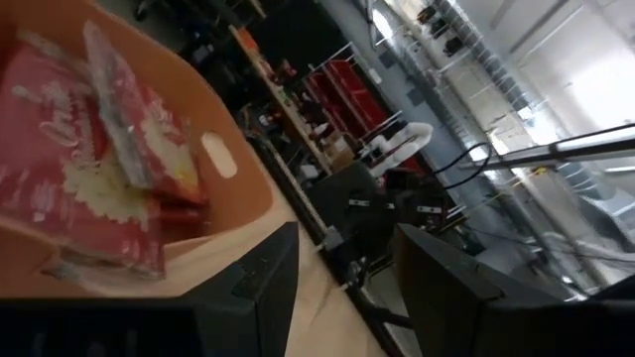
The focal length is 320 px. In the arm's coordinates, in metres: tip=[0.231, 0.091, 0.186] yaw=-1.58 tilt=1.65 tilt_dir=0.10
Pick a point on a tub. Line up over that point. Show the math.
Tub: pixel (238, 188)
Spot straight below the gripper: below the picture
Error right in the picture: about -0.023 m
Error up in the picture: about 0.235 m
Picture right, in the arm's axes = (cos(yaw), sin(yaw)) = (cos(-1.58), sin(-1.58)) = (-0.009, -1.000)
Picture up, in the arm's axes = (-sin(yaw), cos(yaw)) = (1.000, -0.009)
Move = error right * picture right + error up * picture up = -0.023 * (-0.009, -1.000) + 0.235 * (1.000, -0.009) = (0.235, 0.021) m
Target = tip + move = (0.231, 0.091) + (0.235, 0.021) = (0.466, 0.112) m
Length of the move = sqrt(0.235^2 + 0.021^2) = 0.236 m
Already lined up (within 0.02 m)? 0.236 >= 0.02, so no
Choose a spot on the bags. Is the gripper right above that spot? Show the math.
Bags: pixel (85, 170)
Spot straight below the gripper: below the picture
Error right in the picture: about -0.087 m
Error up in the picture: about 0.063 m
Picture right, in the arm's axes = (cos(yaw), sin(yaw)) = (cos(-1.58), sin(-1.58)) = (-0.009, -1.000)
Picture up, in the arm's axes = (-sin(yaw), cos(yaw)) = (1.000, -0.009)
Move = error right * picture right + error up * picture up = -0.087 * (-0.009, -1.000) + 0.063 * (1.000, -0.009) = (0.064, 0.086) m
Target = tip + move = (0.231, 0.091) + (0.064, 0.086) = (0.295, 0.177) m
Length of the move = sqrt(0.064^2 + 0.086^2) = 0.107 m
Lined up (within 0.02 m)? 0.107 >= 0.02, so no
